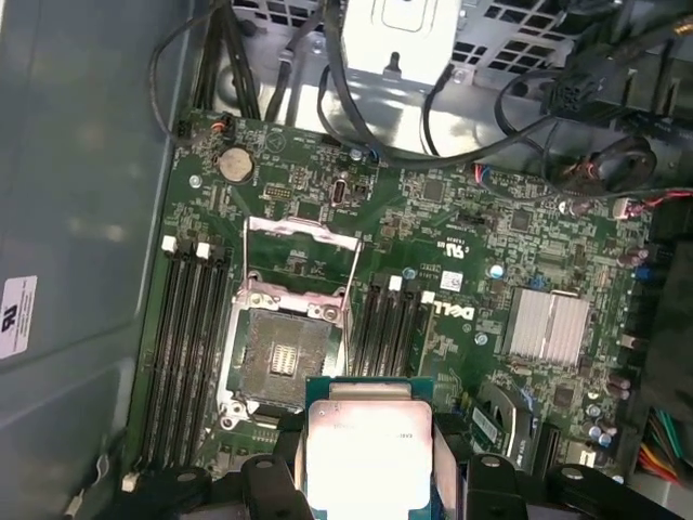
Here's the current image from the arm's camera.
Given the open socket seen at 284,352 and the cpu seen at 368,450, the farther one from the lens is the open socket.
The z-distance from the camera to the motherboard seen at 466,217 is 26 cm.
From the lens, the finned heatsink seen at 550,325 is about 26 cm away.
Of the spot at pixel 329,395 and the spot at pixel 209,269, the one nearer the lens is the spot at pixel 329,395.
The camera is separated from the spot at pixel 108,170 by 20 cm.
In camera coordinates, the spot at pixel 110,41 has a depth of 18 cm.
